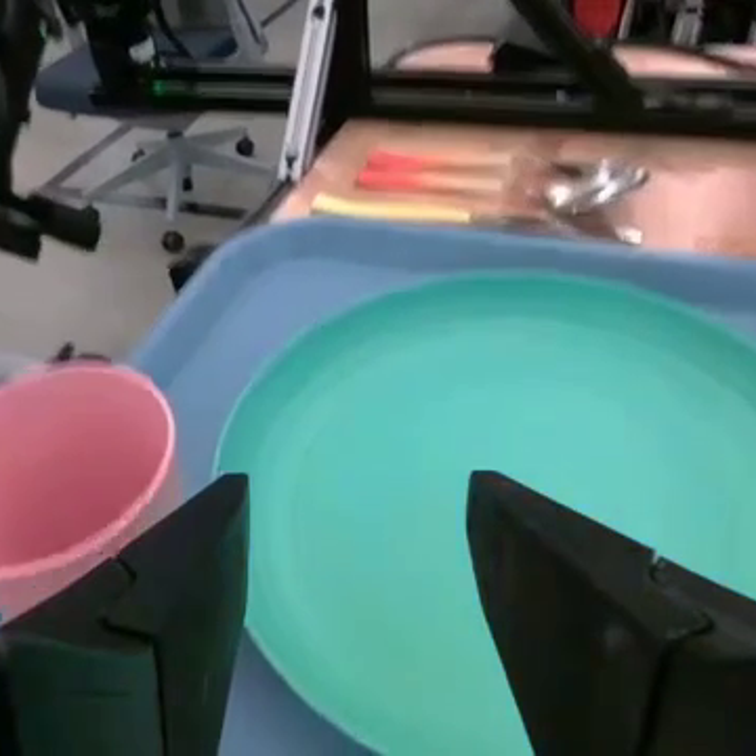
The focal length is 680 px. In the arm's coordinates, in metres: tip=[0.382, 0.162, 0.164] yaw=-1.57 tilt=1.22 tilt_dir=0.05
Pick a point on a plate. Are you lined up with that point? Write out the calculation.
Plate: at (563, 463)
Where the gripper would land, going straight down: below the picture
Offset right in the picture ≈ 0.088 m
Offset up in the picture ≈ 0.134 m
Picture right, in the arm's axes = (cos(yaw), sin(yaw)) = (cos(-1.57), sin(-1.57)) = (0.001, -1.000)
Picture up, in the arm's axes = (-sin(yaw), cos(yaw)) = (1.000, 0.001)
Move = offset right × picture right + offset up × picture up = 0.088 × (0.001, -1.000) + 0.134 × (1.000, 0.001) = (0.134, -0.088) m
Target = tip + move = (0.382, 0.162) + (0.134, -0.088) = (0.516, 0.074) m
Distance to move = √(0.134² + (-0.088)²) = 0.160 m
Lined up (within 0.02 m)? 0.160 ≥ 0.02, so no
